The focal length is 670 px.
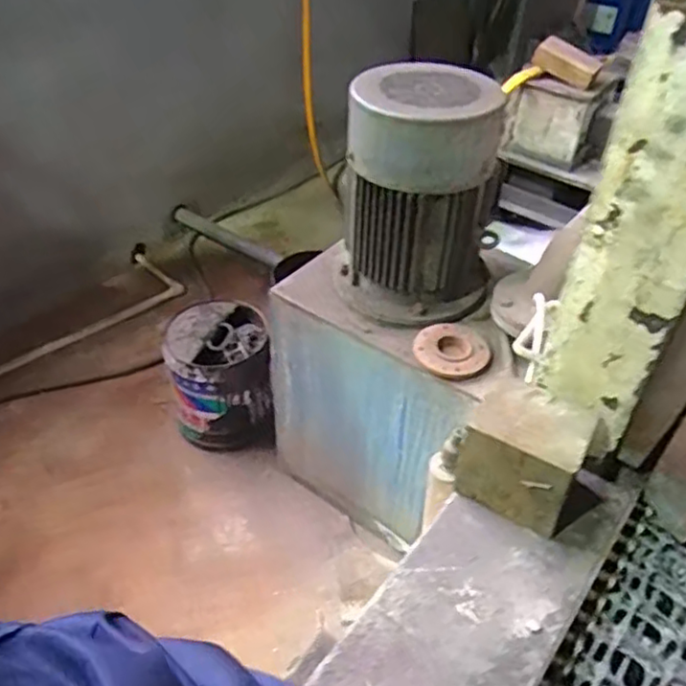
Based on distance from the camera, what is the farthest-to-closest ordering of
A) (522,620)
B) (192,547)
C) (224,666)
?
(192,547) > (522,620) > (224,666)

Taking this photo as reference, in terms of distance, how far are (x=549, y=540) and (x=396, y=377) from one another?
0.673 m

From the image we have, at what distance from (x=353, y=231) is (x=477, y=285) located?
0.261 metres

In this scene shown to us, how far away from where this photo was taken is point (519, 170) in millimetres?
1675

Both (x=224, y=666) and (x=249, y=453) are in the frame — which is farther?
(x=249, y=453)

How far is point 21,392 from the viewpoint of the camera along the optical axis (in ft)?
6.588

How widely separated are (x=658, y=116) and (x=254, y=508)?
1.495 meters

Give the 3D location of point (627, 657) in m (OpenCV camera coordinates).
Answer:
(0.242, 0.269, 0.573)

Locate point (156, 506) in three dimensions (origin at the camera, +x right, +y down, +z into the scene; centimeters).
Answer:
(-50.3, 44.1, 181.0)

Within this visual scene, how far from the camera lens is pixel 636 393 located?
0.572m

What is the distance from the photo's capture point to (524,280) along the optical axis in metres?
1.162

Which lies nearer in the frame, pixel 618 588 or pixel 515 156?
pixel 618 588

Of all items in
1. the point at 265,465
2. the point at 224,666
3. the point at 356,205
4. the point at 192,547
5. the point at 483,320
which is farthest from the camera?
the point at 265,465

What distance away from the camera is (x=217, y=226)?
2.593 m

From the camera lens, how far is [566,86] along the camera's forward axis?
1551mm

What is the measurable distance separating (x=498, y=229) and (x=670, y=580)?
134.9 cm

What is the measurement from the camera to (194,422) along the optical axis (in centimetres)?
177.8

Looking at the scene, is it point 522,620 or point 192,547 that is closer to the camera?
point 522,620

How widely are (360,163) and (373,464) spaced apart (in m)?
0.691

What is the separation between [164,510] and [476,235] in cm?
113.9

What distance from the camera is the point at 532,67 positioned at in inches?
60.02

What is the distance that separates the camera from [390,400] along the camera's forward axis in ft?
4.248

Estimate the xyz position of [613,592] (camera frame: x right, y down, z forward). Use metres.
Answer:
(0.246, 0.227, 0.610)
